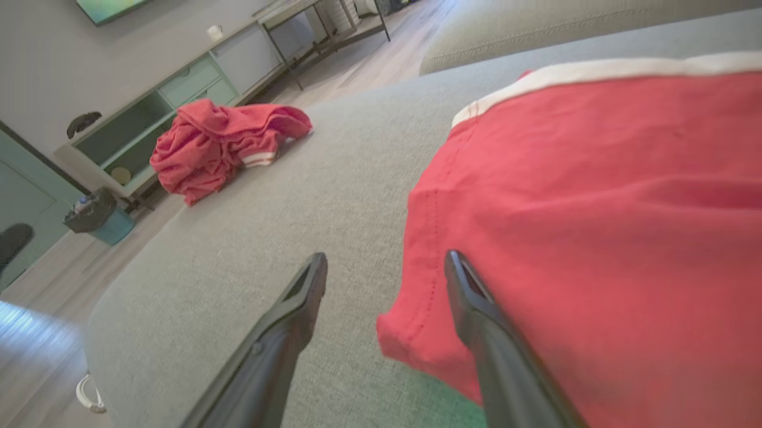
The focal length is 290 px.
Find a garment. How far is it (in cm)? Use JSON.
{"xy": [221, 137], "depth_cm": 33.8}
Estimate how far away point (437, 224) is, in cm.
12.0
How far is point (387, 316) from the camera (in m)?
0.115
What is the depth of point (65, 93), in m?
1.515
